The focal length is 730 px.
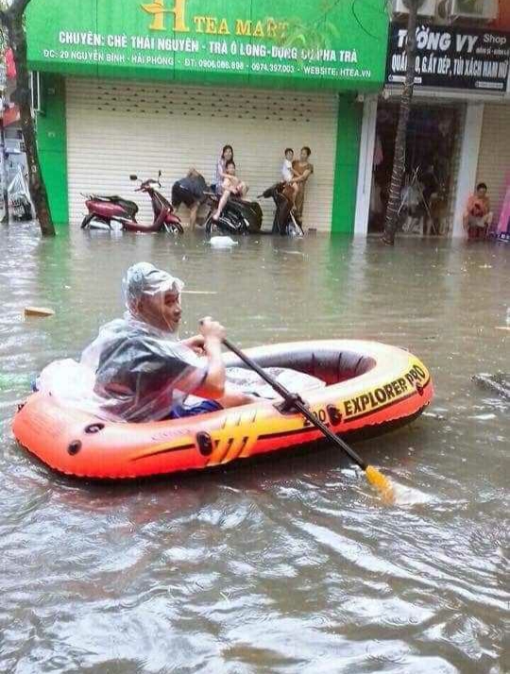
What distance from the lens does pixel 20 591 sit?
2291 millimetres

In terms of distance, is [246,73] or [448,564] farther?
[246,73]

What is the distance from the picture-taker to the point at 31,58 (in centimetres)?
1305

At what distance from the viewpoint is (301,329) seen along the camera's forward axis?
5828mm

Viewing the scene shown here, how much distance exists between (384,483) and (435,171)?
14075 mm

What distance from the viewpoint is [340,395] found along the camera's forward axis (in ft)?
11.3

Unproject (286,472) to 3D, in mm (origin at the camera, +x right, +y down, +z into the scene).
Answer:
(142, 607, 3283)

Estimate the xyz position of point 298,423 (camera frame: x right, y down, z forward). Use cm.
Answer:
(20, 39, 328)

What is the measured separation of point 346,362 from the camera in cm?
406

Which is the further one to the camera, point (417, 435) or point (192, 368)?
point (417, 435)

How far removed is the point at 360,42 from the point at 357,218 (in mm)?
3491

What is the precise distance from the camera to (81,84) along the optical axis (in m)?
14.2

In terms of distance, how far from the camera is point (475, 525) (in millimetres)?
2789

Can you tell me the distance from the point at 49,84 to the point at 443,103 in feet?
26.2

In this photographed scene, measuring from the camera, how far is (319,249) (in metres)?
11.7

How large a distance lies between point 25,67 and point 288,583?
9.97 meters

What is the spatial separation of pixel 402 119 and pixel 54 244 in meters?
5.93

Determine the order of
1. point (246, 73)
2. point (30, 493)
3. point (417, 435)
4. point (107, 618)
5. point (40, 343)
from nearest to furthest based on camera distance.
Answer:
point (107, 618) < point (30, 493) < point (417, 435) < point (40, 343) < point (246, 73)

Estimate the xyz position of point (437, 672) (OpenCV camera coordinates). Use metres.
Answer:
(0.49, 0.90, 1.96)

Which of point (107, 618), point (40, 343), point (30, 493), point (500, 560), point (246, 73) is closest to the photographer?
point (107, 618)

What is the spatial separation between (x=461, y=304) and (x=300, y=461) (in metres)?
4.22

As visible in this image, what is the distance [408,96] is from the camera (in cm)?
1202
